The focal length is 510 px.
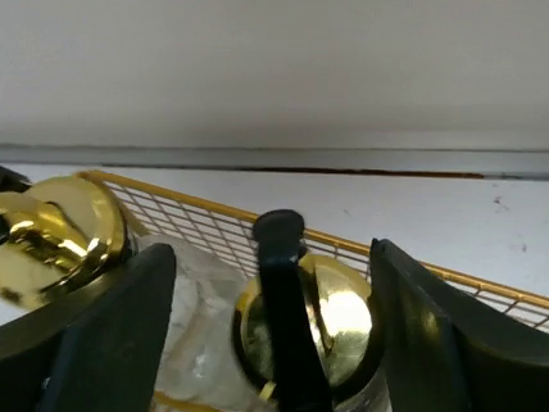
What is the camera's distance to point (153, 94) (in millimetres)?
425

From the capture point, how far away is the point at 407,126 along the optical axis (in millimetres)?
439

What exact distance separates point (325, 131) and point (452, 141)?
11.6cm

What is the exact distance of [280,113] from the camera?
0.436 m

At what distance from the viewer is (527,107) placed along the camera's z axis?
400 millimetres

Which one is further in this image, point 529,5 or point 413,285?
point 529,5

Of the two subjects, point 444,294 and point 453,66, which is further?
point 453,66

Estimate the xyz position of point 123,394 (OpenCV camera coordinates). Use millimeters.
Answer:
(-32, 40, 108)

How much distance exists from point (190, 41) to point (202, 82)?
46mm

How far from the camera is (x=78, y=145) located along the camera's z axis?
0.515 metres

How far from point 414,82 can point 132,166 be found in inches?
10.93

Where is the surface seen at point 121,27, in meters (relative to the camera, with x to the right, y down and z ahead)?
(-0.108, -0.126, 0.355)

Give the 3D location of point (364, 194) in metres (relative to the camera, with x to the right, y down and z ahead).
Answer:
(0.081, -0.010, 0.452)

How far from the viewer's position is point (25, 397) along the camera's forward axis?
70mm

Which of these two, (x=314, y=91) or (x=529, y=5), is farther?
(x=314, y=91)

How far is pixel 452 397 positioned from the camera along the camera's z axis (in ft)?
0.256

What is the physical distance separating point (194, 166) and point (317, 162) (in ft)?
0.388

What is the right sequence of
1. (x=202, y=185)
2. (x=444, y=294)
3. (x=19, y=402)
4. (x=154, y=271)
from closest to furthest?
(x=19, y=402) < (x=444, y=294) < (x=154, y=271) < (x=202, y=185)

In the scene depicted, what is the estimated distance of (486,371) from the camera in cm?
6.4

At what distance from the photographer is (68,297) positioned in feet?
0.340

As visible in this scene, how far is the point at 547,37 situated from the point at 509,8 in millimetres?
41

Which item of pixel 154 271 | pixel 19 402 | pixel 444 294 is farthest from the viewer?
pixel 154 271
